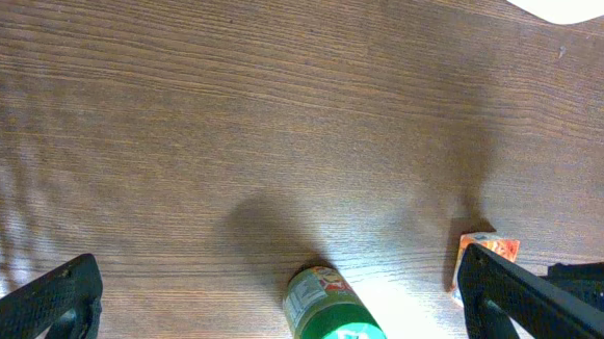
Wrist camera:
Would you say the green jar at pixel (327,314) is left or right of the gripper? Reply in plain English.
I'd say right.

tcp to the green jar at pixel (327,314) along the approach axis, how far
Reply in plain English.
Estimated 10.6 cm.

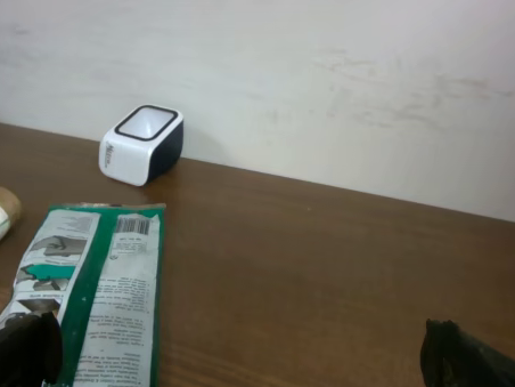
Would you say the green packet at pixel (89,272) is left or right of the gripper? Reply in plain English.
I'd say left.

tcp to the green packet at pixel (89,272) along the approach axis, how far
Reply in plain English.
Estimated 20.9 cm.

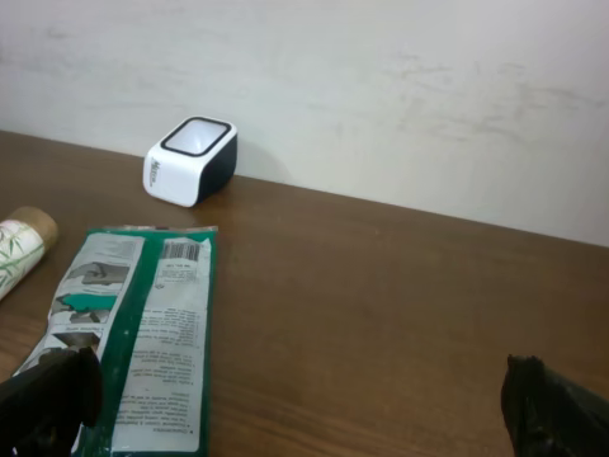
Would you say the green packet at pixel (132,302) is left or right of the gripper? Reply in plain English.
I'd say left.

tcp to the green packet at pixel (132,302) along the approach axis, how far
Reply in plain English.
Estimated 20.9 cm.

